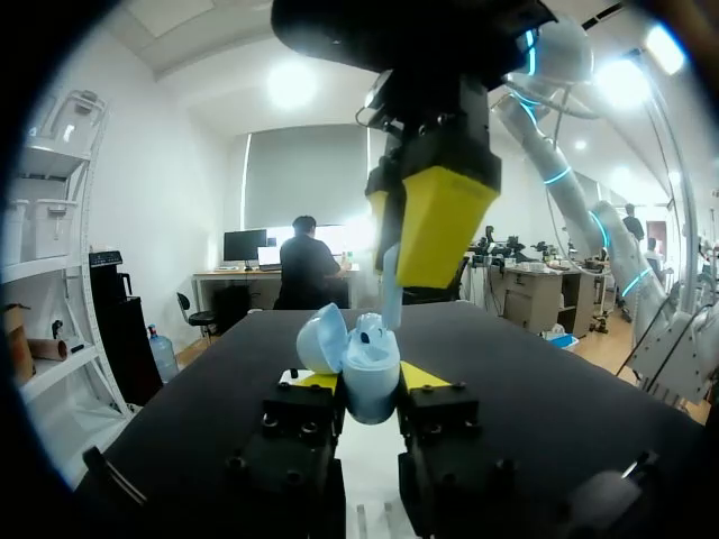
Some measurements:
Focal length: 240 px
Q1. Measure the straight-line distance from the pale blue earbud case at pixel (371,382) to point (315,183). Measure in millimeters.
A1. 2800

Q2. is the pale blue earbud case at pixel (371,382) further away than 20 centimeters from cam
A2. no

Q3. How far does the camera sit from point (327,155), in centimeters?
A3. 254.7

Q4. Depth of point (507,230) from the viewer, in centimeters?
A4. 268.2

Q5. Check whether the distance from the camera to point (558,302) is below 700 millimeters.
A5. no

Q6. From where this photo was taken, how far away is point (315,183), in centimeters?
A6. 257.4

